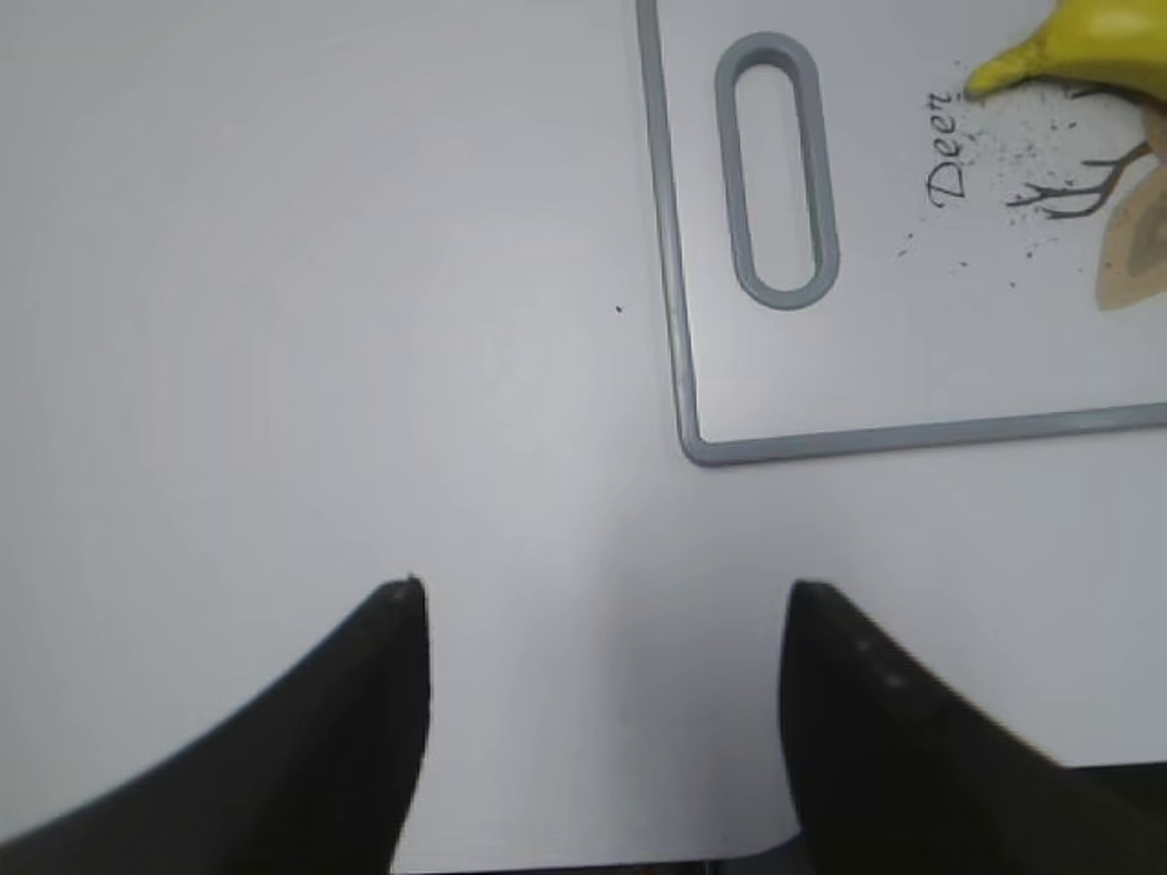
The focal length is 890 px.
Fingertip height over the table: 23 centimetres
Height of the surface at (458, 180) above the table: 0 centimetres
